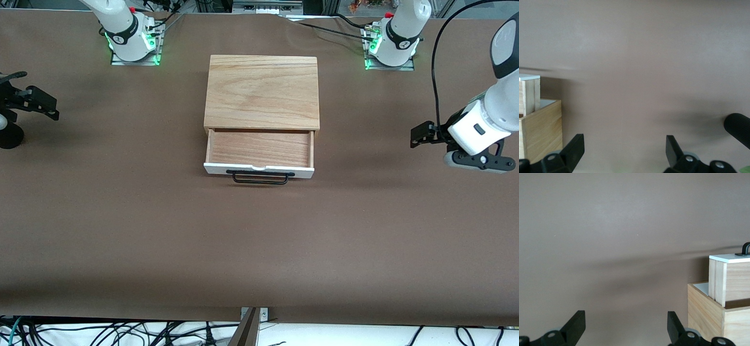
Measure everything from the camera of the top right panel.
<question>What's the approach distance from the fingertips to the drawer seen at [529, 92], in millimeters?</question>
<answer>266</answer>
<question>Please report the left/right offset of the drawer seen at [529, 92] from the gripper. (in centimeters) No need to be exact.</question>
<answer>31 left</answer>
